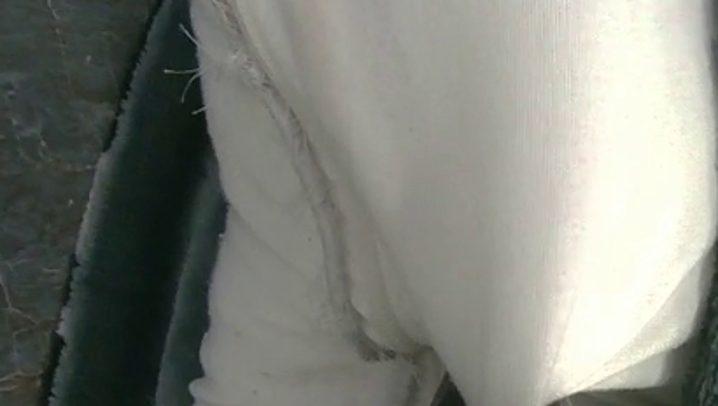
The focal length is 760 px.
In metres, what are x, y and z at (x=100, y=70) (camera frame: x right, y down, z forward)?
(-0.068, -0.035, 0.228)

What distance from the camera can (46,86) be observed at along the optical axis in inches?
8.68

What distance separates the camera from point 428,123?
0.11 m

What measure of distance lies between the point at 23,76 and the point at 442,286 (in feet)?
0.49

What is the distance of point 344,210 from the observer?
123 millimetres

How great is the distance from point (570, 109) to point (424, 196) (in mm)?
25

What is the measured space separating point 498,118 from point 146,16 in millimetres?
152

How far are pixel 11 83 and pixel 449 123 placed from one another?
145mm

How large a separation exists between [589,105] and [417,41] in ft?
0.09

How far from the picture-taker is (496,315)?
0.11 m

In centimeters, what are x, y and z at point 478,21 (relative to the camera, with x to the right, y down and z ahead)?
(1.8, -2.6, 11.1)

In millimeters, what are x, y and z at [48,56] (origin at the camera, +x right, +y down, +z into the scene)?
(-79, -37, 220)

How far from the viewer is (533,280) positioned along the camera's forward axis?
106 millimetres

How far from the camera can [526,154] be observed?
4.26 inches

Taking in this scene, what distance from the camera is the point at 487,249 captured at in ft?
0.35

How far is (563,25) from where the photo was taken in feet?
0.36

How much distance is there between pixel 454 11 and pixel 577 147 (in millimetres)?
27

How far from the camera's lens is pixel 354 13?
115mm
